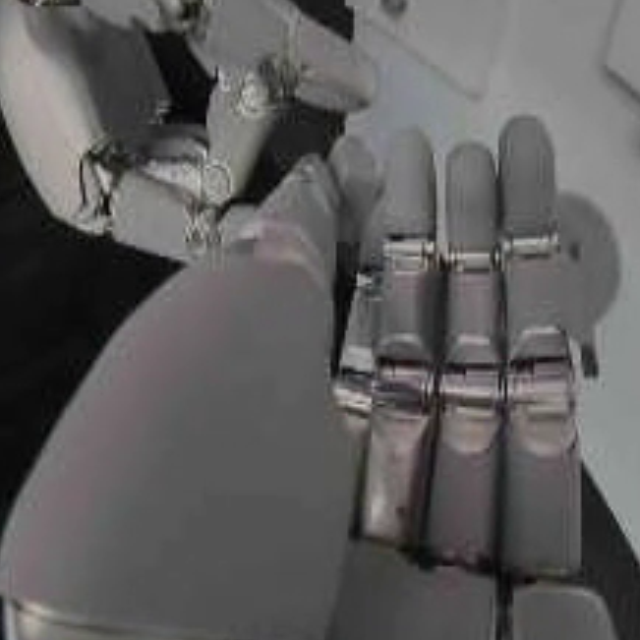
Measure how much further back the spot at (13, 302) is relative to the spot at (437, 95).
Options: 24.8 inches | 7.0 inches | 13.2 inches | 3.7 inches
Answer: 24.8 inches
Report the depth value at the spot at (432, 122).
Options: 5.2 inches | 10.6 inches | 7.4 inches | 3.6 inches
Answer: 10.6 inches
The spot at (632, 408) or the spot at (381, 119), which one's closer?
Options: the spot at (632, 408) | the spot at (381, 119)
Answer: the spot at (632, 408)
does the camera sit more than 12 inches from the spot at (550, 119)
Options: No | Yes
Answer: No
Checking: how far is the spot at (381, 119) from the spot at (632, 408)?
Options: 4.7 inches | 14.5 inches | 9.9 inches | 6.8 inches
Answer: 9.9 inches
